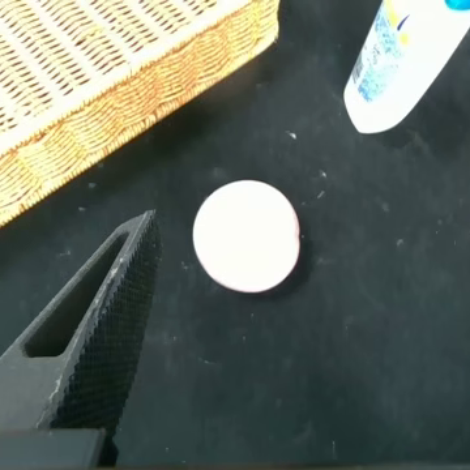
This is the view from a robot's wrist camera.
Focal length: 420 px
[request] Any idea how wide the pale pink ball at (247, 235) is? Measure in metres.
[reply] Approximately 0.064 m.
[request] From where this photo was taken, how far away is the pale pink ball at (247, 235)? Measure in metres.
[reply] Approximately 0.252 m.
